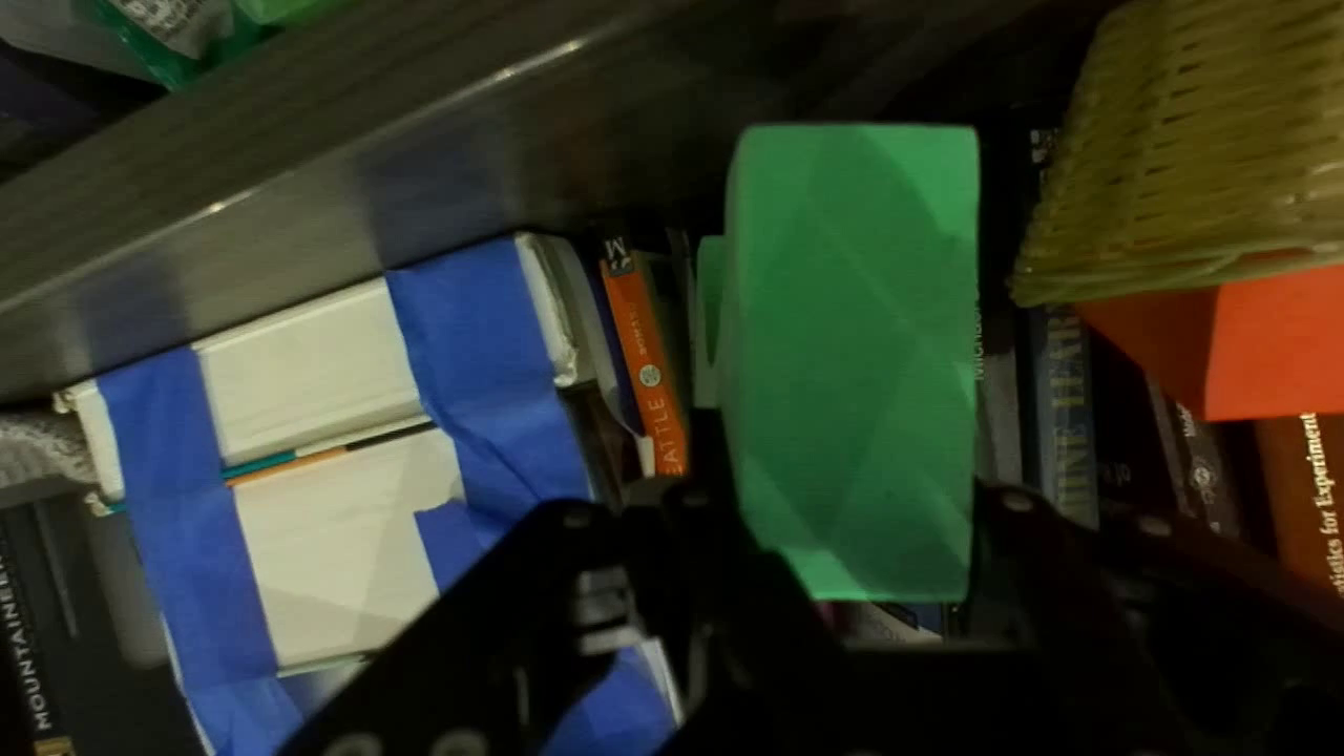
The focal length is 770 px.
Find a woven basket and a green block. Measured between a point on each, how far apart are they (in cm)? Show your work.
Woven basket: at (1192, 158), depth ≈ 14.3 cm
Green block: at (856, 316), depth ≈ 11.7 cm
Gap across the image ≈ 7.5 cm
Depth gap = 14.3 - 11.7 = 2.6 cm
Distance = sqrt(gap across the image^2 + depth gap^2) = sqrt(7.5^2 + 2.6^2) = 7.9 cm
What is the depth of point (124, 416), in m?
0.287
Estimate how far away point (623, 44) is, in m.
0.129
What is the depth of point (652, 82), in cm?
15.0
